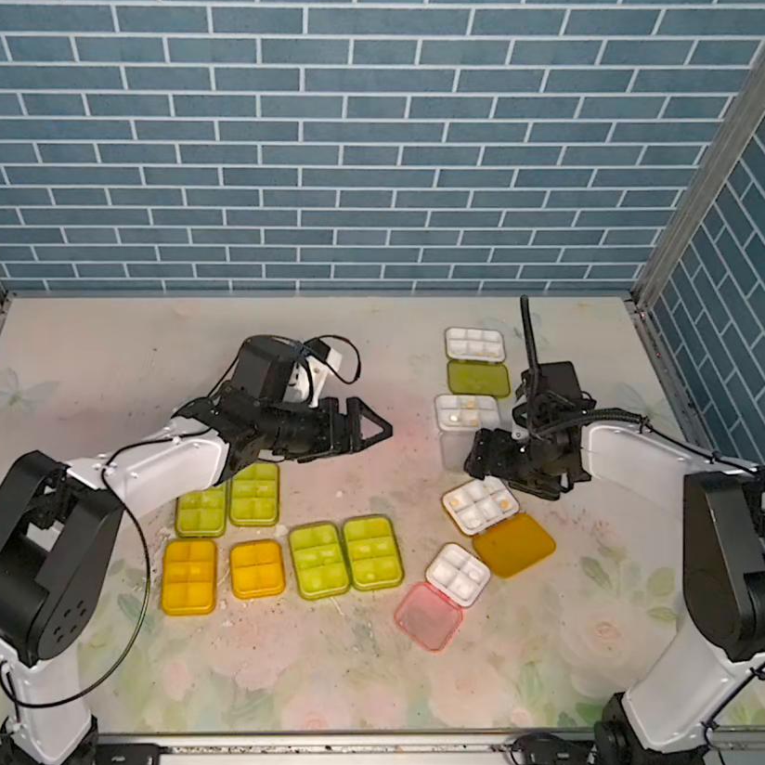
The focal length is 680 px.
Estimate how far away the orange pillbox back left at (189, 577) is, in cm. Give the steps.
Actual size ~ 9.5 cm
Endpoints: (189, 539), (189, 615)
Size in the image = 615 - 539 = 76 px
Depth = focal length * actual size / size in the image = 680 * 9.5 / 76 = 85.0 cm
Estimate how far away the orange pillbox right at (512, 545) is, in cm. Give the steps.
Actual size ~ 9.5 cm
Endpoints: (486, 565), (539, 525)
Size in the image = sqrt((539 - 486)**2 + (565 - 525)**2) = 66 px
Depth = focal length * actual size / size in the image = 680 * 9.5 / 66 = 97.9 cm
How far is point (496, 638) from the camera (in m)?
0.864
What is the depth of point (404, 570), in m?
0.900
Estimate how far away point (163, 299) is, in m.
1.282
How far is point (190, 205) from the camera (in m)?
1.124
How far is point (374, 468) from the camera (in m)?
1.012
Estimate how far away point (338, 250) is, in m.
1.197
